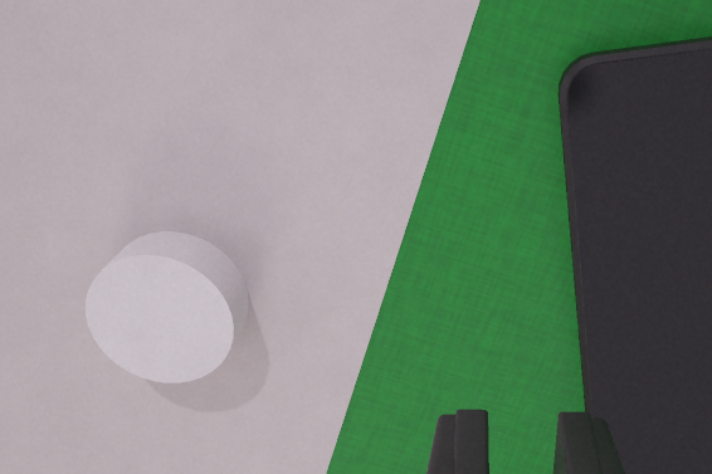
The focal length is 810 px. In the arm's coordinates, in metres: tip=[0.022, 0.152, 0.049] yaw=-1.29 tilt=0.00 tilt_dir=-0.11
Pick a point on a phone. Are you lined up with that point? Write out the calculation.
Phone: pixel (700, 249)
Spot straight below the gripper: (503, 231)
Offset right in the picture ≈ 0.056 m
Offset up in the picture ≈ -0.001 m
Picture right, in the arm's axes = (cos(yaw), sin(yaw)) = (cos(-1.29), sin(-1.29)) = (0.277, -0.961)
Picture up, in the arm's axes = (-sin(yaw), cos(yaw)) = (0.961, 0.277)
Move = offset right × picture right + offset up × picture up = 0.056 × (0.277, -0.961) + (-0.001) × (0.961, 0.277) = (0.015, -0.054) m
New position = tip + move = (0.022, 0.152) + (0.015, -0.054) = (0.037, 0.098) m
Length of the move = √(0.015² + (-0.054)²) = 0.056 m
Lined up (within 0.02 m)? 0.056 ≥ 0.02, so no
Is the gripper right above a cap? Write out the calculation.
Cap: pixel (167, 307)
Spot straight below the gripper: (503, 231)
Offset right in the picture ≈ -0.095 m
Offset up in the picture ≈ -0.019 m
Picture right, in the arm's axes = (cos(yaw), sin(yaw)) = (cos(-1.29), sin(-1.29)) = (0.277, -0.961)
Picture up, in the arm's axes = (-sin(yaw), cos(yaw)) = (0.961, 0.277)
Move = offset right × picture right + offset up × picture up = -0.095 × (0.277, -0.961) + (-0.019) × (0.961, 0.277) = (-0.045, 0.086) m
New position = tip + move = (0.022, 0.152) + (-0.045, 0.086) = (-0.023, 0.238) m
Length of the move = √((-0.045)² + 0.086²) = 0.097 m
Lined up (within 0.02 m)? 0.097 ≥ 0.02, so no
